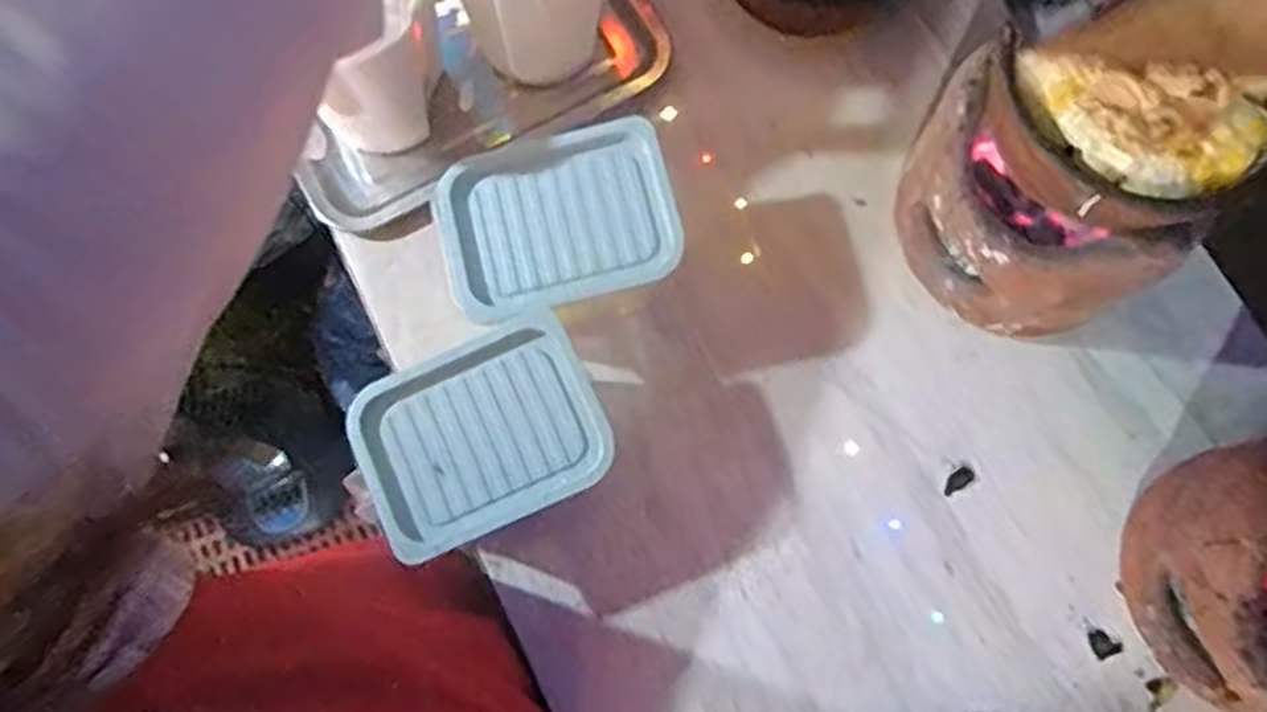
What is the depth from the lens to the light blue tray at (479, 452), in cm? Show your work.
Edge pixels: (365, 485), (590, 381)
Actual span across the line of sight ≈ 15.6 cm
Apparent span = √((590 − 365)² + (485 − 381)²) = 248 px
Focal length ≈ 890 px
Distance = focal length × actual span ÷ apparent span = 890 × 15.6 ÷ 248 = 56.0 cm
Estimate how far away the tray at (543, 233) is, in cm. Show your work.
Edge pixels: (442, 251), (673, 192)
Actual span across the line of sight ≈ 15.8 cm
Apparent span = √((673 − 442)² + (251 − 192)²) = 238 px
Distance = focal length × actual span ÷ apparent span = 890 × 15.8 ÷ 238 = 59.1 cm
